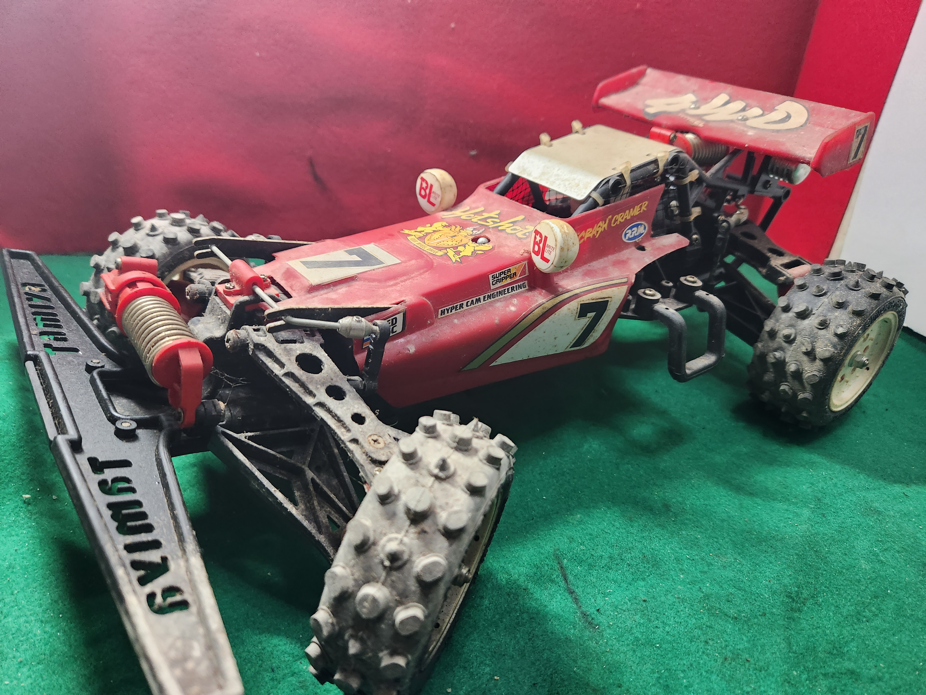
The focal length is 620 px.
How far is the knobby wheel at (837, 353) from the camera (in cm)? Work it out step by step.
Endpoints: (872, 269), (782, 415)
Physical span ≈ 8.9 cm
Apparent span = sqrt((872 - 782)^2 + (415 - 269)^2) = 172 px
Distance = focal length * physical span / apparent span = 620 * 8.9 / 172 = 32.1 cm
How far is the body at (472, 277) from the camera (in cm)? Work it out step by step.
Endpoints: (303, 306), (657, 187)
Physical span ≈ 16.6 cm
Apparent span = sqrt((657 - 303)^2 + (306 - 187)^2) = 373 px
Distance = focal length * physical span / apparent span = 620 * 16.6 / 373 = 27.6 cm
